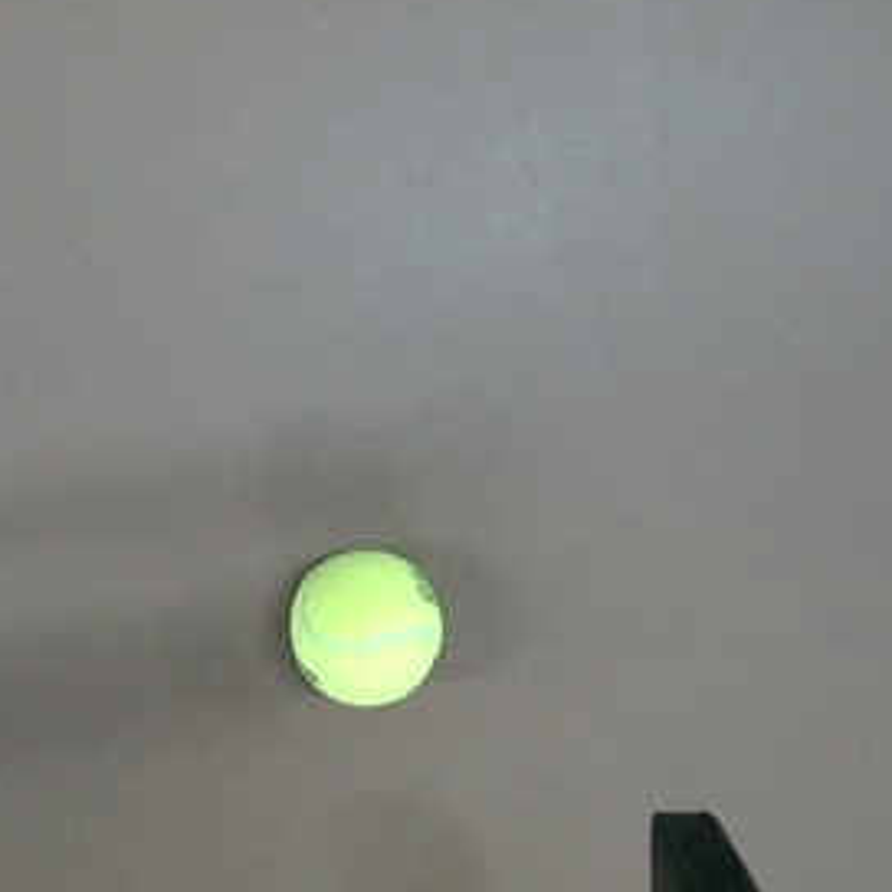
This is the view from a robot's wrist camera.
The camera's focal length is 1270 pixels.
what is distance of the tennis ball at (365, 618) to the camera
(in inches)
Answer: 21.1 inches.
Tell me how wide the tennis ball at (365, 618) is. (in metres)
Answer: It's about 0.063 metres across.
